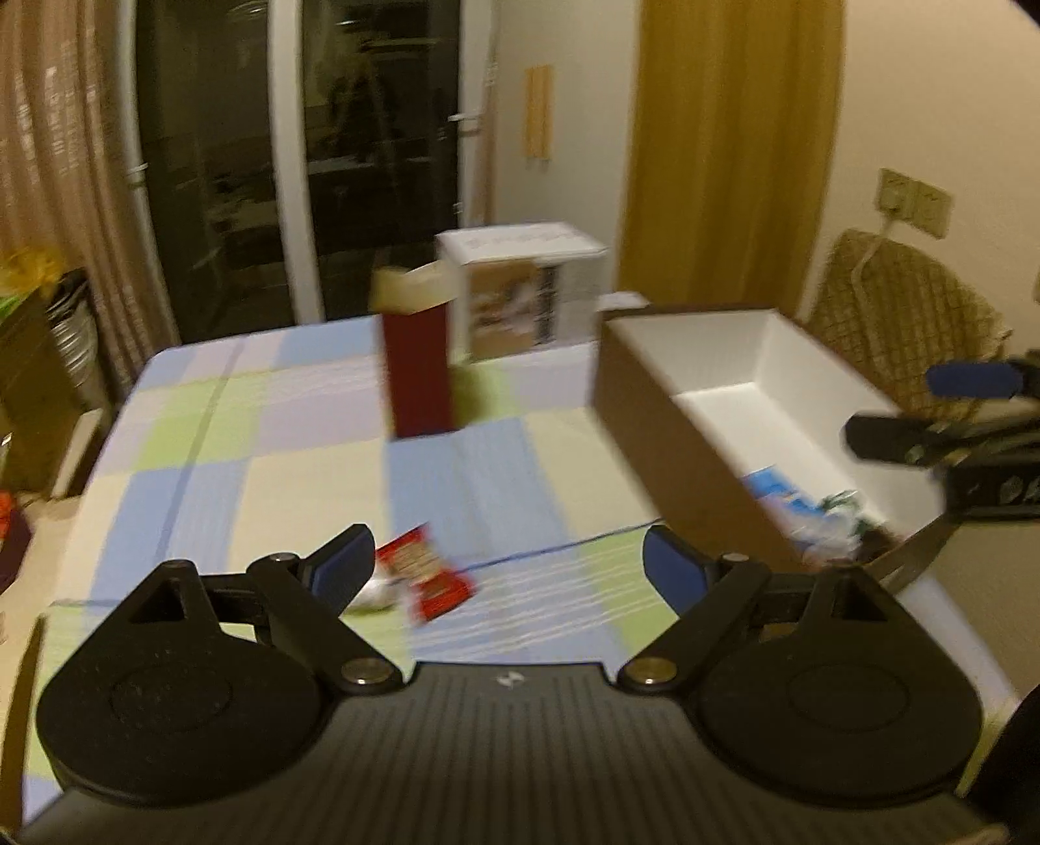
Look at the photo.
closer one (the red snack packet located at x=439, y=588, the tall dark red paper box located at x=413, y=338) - The red snack packet.
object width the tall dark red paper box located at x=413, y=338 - 0.06m.
